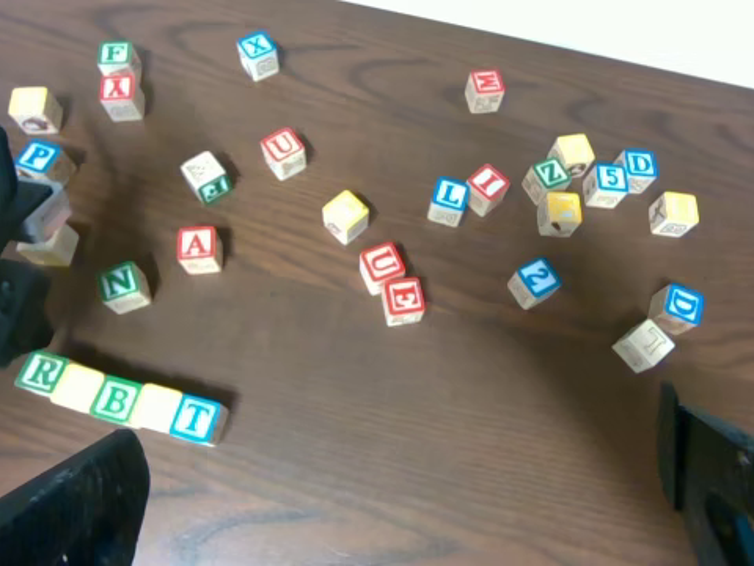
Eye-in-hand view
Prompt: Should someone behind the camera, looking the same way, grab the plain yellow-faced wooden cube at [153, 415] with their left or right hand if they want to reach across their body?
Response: right

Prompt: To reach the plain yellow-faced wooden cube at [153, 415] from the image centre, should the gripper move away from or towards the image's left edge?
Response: towards

